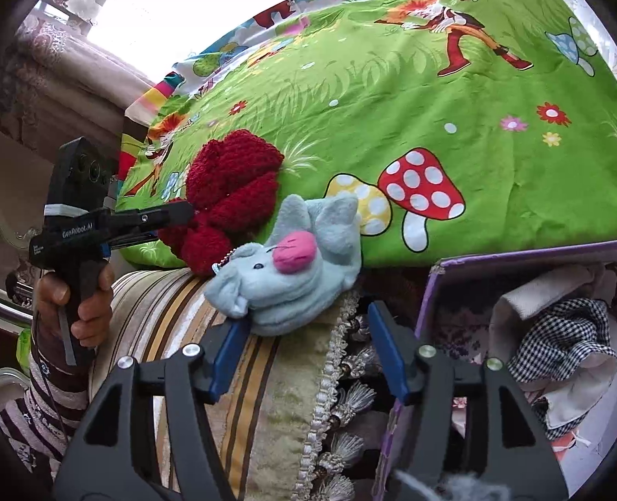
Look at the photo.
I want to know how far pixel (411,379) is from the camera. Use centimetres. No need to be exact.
Roughly 7 centimetres from the viewpoint.

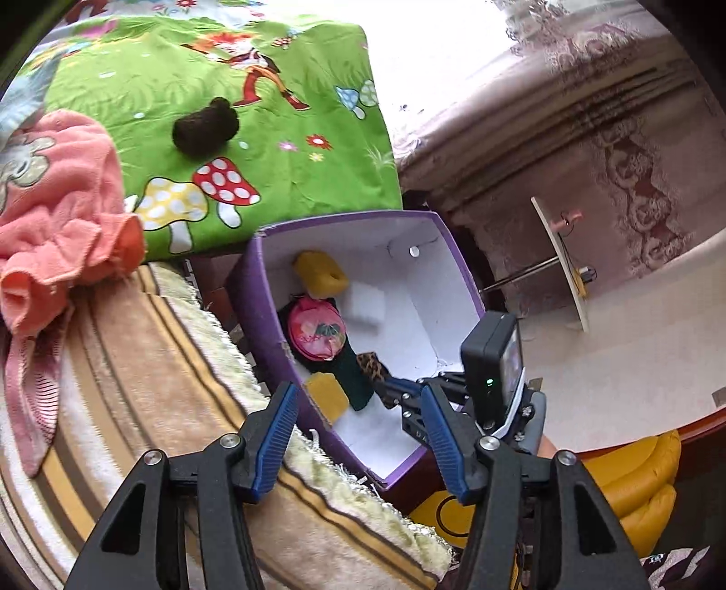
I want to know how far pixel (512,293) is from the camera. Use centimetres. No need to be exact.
Roughly 175 centimetres from the viewpoint.

